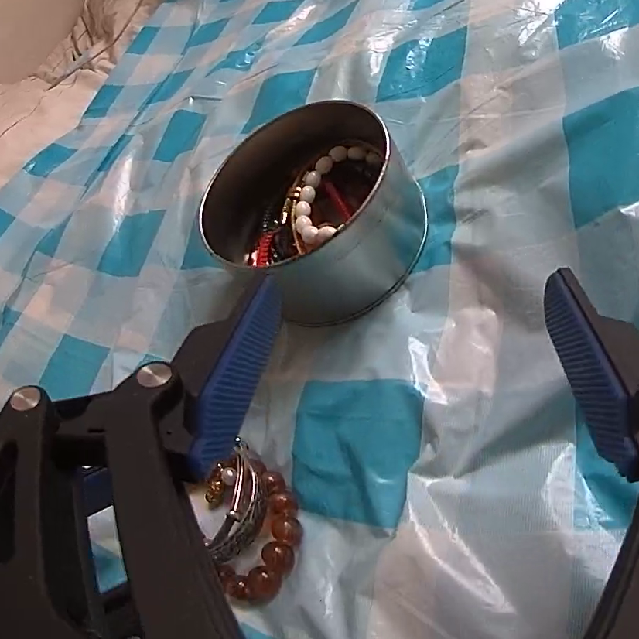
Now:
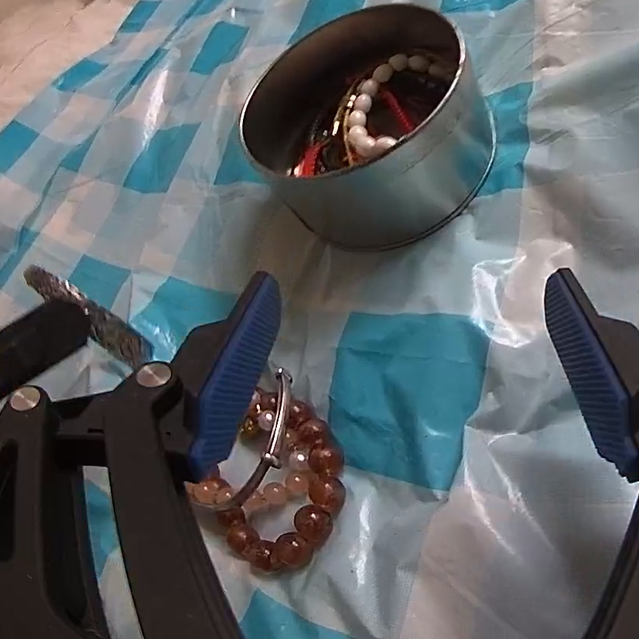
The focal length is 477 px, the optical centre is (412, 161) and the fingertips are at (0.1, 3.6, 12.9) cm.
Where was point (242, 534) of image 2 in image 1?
[219, 571]
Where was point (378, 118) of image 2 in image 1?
[321, 207]
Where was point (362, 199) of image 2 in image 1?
[311, 281]
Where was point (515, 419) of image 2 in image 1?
[451, 465]
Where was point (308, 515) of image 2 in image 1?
[272, 549]
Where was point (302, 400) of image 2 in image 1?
[264, 461]
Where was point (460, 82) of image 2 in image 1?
[387, 174]
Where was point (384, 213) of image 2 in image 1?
[331, 292]
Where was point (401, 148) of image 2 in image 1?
[341, 235]
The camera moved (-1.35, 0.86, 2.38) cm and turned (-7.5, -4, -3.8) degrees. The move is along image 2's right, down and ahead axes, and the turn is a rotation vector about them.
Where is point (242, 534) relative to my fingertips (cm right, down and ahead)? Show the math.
Match in image 1: (219, 571)
Lens distortion: too large to triangulate
Depth ≈ 11.1 cm
Right of the camera ≈ -5.5 cm
Down from the camera ≈ 12.0 cm
From the fingertips = (right, down, depth) − fingertips = (-5.5, 12.0, 11.1) − (0.1, 3.6, 12.9) = (-5.6, 8.4, -1.8) cm
Would closing now pinch that exact spot? no
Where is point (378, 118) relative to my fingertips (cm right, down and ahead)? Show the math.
Match in image 1: (321, 207)
Lens distortion: too large to triangulate
Depth ≈ 20.4 cm
Right of the camera = (x − centre x) × depth ÷ focal length = (378 − 412) × 20.4 ÷ 477 = -1.5 cm
Down from the camera = (y − centre y) × depth ÷ focal length = (118 − 161) × 20.4 ÷ 477 = -1.8 cm
From the fingertips = (right, down, depth) − fingertips = (-1.5, -1.8, 20.4) − (0.1, 3.6, 12.9) = (-1.6, -5.4, 7.5) cm
Would closing now pinch that exact spot? no
